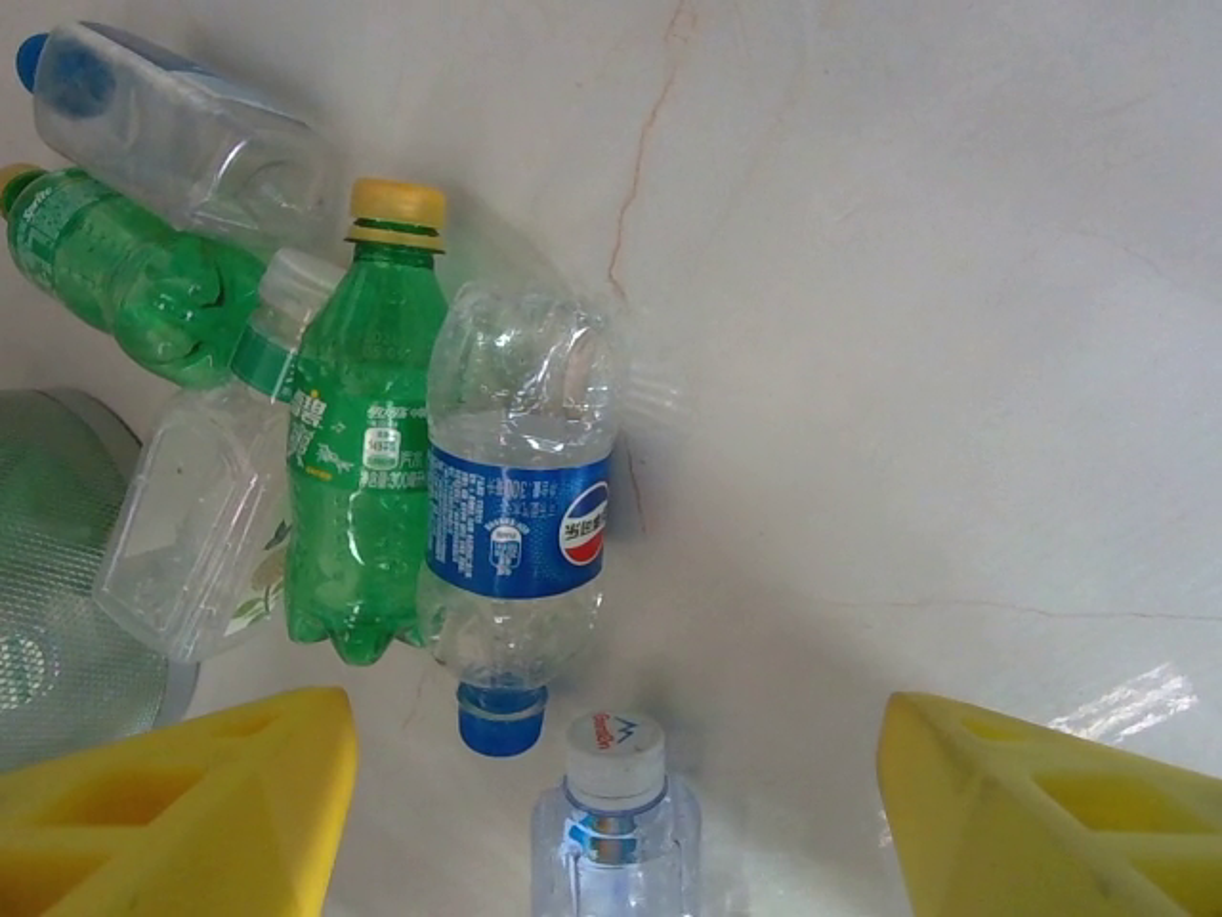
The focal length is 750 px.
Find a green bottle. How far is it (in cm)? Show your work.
Position in the image: (363, 478)
Opposite edges: (342, 660), (383, 180)
Apparent size = √((383 − 342)² + (660 − 180)²) = 482 px
Actual size ≈ 15.9 cm
Depth = focal length × actual size ÷ apparent size = 750 × 15.9 ÷ 482 = 24.7 cm
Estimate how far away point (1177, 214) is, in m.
0.17
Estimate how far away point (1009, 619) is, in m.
0.20
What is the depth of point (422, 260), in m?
0.24
